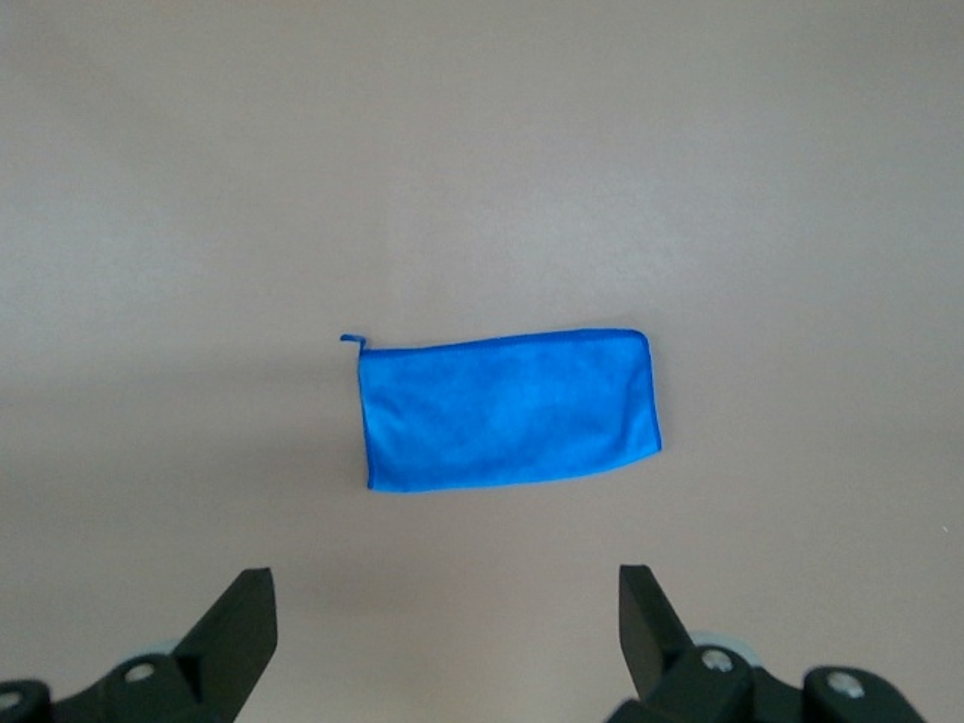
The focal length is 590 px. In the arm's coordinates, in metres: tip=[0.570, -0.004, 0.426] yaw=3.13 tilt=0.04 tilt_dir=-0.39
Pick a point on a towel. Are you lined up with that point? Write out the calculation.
Towel: pixel (512, 408)
Spot straight below the gripper: (486, 380)
Offset right in the picture ≈ 0.025 m
Offset up in the picture ≈ -0.030 m
Picture right, in the arm's axes = (cos(yaw), sin(yaw)) = (cos(3.13), sin(3.13)) = (-1.000, 0.012)
Picture up, in the arm's axes = (-sin(yaw), cos(yaw)) = (-0.012, -1.000)
Move = offset right × picture right + offset up × picture up = 0.025 × (-1.000, 0.012) + (-0.030) × (-0.012, -1.000) = (-0.025, 0.030) m
Target = tip + move = (0.570, -0.004) + (-0.025, 0.030) = (0.545, 0.026) m
Distance to move = √((-0.025)² + 0.030²) = 0.039 m
Lined up (within 0.02 m)? 0.039 ≥ 0.02, so no
